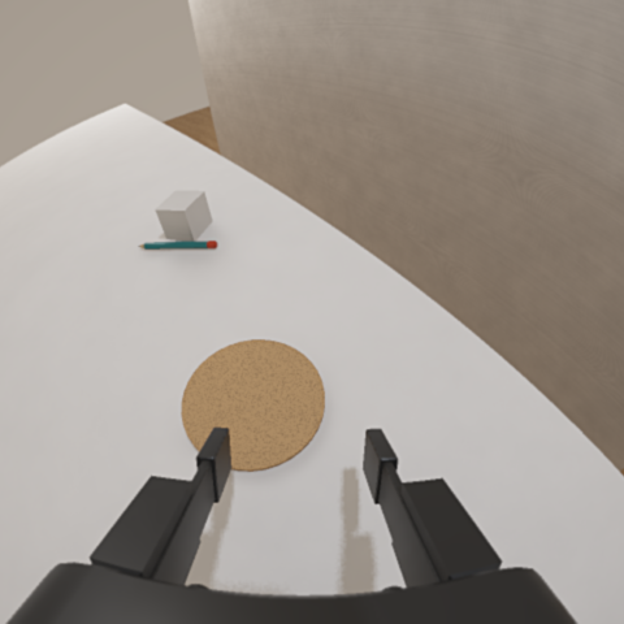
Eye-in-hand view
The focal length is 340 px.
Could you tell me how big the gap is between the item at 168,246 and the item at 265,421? About 118 millimeters.
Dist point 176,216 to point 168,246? About 32 millimeters.
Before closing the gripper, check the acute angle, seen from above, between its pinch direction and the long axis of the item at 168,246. About 9 degrees.
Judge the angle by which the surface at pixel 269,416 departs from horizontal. About 0 degrees.
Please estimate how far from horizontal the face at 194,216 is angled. About 89 degrees.
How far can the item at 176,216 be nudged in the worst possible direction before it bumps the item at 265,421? About 142 millimeters.
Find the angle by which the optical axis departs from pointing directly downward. About 41 degrees.
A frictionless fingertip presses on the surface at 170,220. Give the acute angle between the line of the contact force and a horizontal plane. About 0 degrees.
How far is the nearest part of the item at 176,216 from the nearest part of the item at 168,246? About 5 millimeters.
